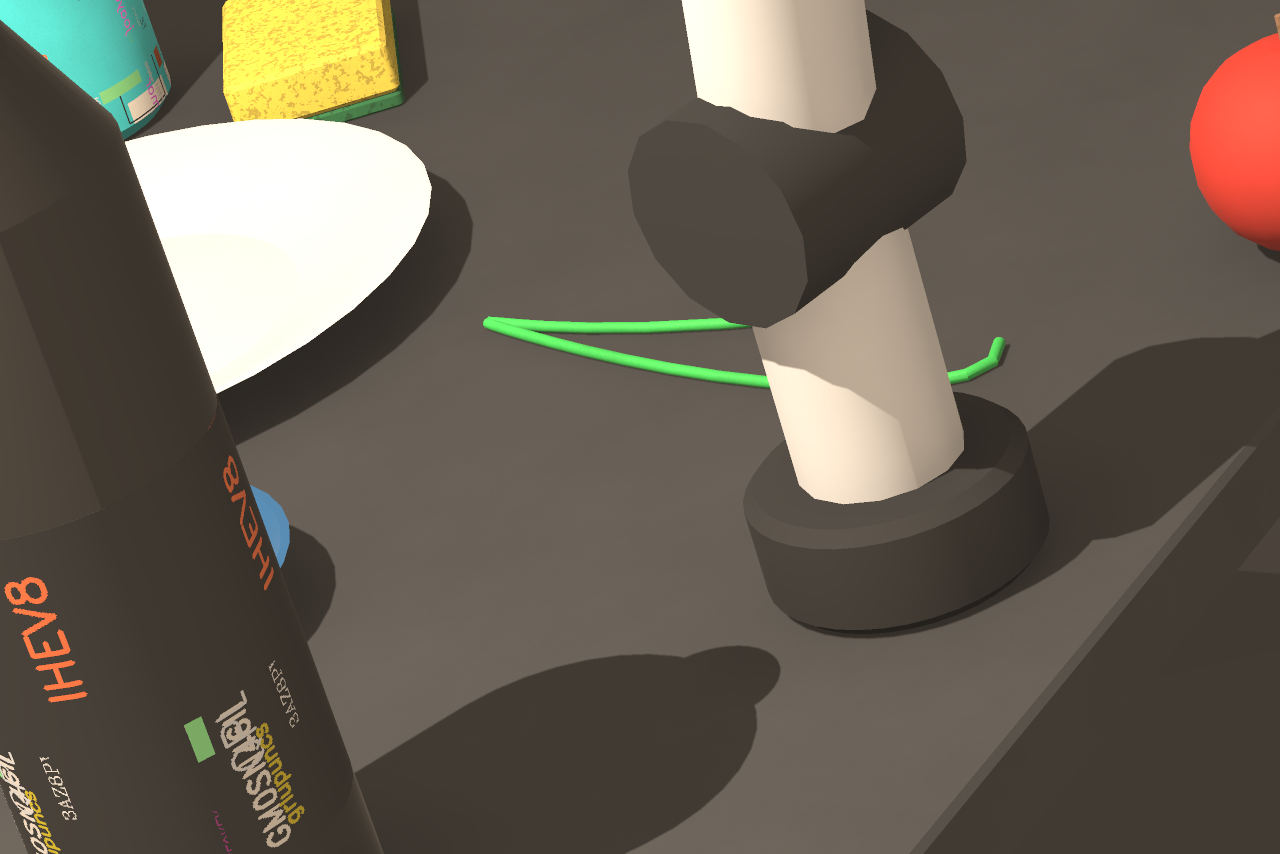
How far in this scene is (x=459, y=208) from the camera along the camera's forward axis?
1.54 m

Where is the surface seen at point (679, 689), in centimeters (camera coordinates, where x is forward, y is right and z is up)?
(119.8, 1.1, -7.4)

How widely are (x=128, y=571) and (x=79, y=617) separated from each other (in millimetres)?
17

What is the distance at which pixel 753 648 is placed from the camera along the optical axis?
120.7 cm

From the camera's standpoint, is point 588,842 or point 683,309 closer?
point 588,842

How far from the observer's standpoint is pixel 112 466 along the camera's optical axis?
3.402 ft

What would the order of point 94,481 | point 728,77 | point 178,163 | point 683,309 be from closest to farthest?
point 94,481, point 728,77, point 683,309, point 178,163

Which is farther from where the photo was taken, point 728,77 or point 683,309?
point 683,309

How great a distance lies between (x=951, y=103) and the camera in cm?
116.3

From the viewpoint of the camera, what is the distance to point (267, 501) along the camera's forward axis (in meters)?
1.32

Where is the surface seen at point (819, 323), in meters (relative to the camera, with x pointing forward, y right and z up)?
(1.164, 0.049, 0.028)

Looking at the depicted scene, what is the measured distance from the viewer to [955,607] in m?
1.19

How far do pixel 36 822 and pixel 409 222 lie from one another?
443 millimetres

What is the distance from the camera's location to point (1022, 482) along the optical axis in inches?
46.98

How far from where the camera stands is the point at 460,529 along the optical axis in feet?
4.33

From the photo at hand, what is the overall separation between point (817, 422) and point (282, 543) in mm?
199

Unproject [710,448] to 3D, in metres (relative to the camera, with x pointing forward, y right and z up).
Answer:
(1.323, 0.022, -0.007)

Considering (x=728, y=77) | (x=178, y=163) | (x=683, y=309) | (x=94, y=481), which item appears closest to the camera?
(x=94, y=481)

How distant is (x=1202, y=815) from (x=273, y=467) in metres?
1.11

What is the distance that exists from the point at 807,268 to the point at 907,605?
11.0cm

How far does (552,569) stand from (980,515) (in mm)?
159

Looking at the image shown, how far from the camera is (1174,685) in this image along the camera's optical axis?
2.52 m
